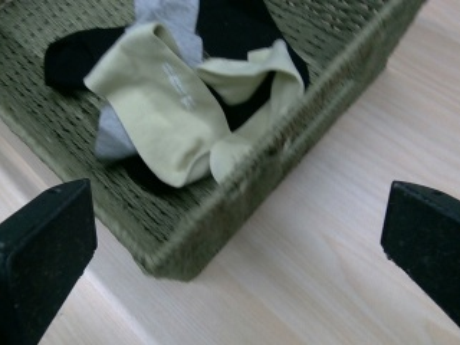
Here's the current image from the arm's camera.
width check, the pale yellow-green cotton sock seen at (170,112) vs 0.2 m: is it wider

no

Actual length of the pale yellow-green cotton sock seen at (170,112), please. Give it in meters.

0.117 m

